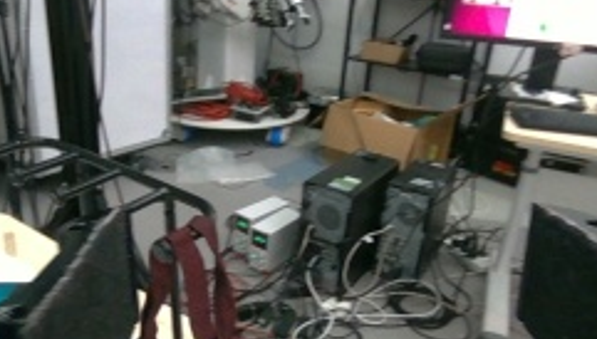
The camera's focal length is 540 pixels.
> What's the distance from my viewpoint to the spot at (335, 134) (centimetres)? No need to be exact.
About 280 cm.
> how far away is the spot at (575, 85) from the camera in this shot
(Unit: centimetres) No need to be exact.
About 267 cm.
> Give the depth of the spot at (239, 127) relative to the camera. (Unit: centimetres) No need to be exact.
About 300 cm.
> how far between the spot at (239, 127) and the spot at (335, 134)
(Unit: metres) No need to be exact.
About 0.56 m.
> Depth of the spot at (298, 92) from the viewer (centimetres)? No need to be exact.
About 353 cm.
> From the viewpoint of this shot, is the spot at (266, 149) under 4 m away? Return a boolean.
True
